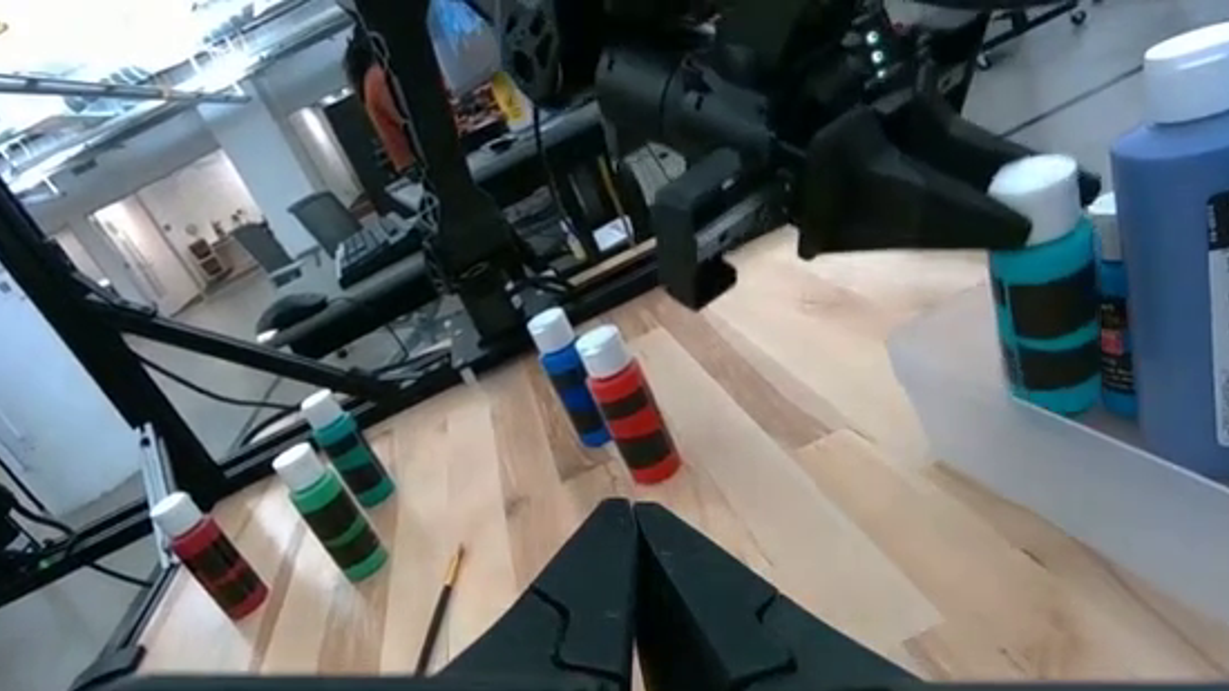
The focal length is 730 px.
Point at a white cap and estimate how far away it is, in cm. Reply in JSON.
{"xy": [1035, 182], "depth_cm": 25.1}
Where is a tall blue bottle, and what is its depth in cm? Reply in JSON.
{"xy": [548, 325], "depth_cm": 48.1}
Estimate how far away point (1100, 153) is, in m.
2.576
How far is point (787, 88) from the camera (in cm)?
27.9
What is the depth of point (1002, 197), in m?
0.254
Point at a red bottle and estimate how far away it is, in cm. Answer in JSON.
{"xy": [617, 383], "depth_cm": 42.2}
